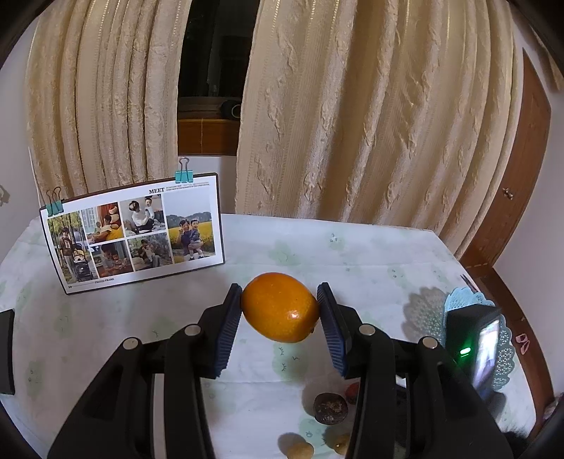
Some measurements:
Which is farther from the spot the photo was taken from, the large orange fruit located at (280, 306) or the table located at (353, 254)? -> the table
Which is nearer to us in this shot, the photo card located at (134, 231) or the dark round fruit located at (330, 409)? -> the dark round fruit
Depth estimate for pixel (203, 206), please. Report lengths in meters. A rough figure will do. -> ~0.30 meters
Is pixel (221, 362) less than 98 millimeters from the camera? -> yes
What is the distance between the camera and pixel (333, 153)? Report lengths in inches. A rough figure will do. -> ~25 inches
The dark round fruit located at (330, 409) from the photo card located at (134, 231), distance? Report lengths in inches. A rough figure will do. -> ~13 inches
